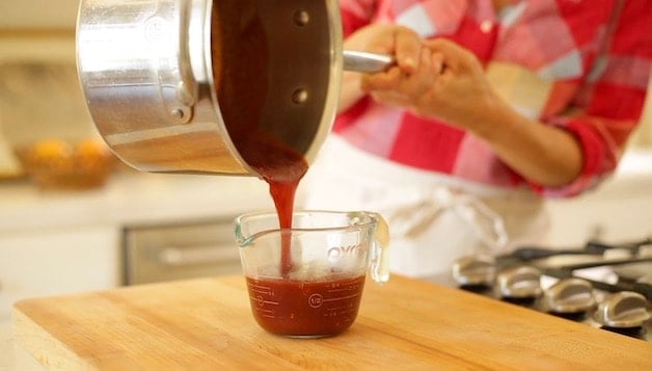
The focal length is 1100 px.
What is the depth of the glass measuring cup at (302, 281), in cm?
94.7
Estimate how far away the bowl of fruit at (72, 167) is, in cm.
210.0
